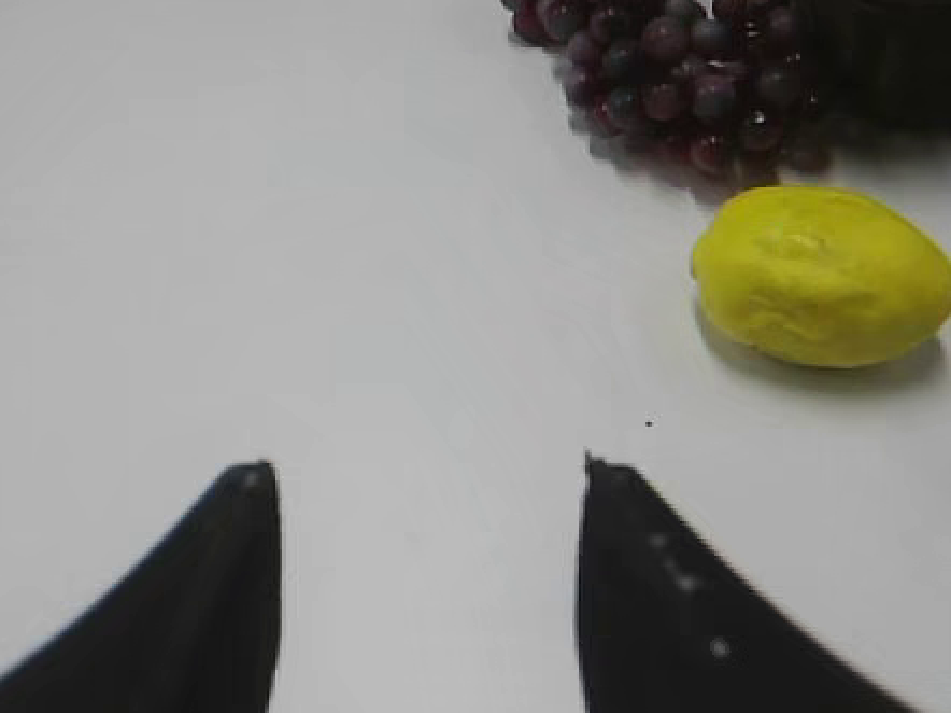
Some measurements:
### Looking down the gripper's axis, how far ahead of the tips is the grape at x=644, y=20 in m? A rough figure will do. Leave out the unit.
0.38

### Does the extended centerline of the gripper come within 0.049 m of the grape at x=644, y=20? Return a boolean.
False

